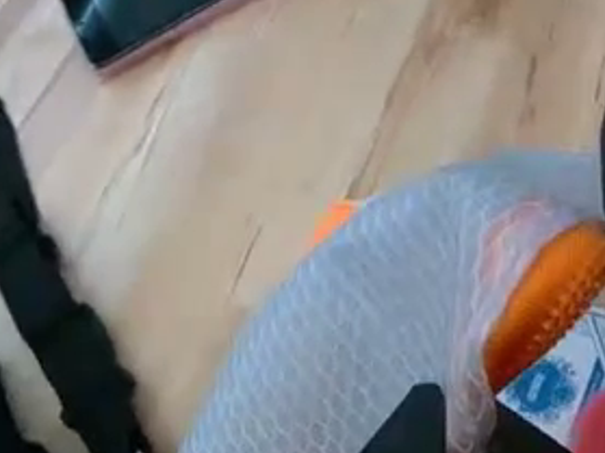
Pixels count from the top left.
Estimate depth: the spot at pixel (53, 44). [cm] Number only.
46.8

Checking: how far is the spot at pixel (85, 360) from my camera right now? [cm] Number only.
30.1

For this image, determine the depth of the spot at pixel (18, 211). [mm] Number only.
366

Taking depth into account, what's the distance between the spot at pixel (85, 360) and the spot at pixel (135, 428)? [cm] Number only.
4.4

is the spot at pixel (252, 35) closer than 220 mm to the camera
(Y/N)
N.

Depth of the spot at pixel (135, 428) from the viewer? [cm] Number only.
27.2

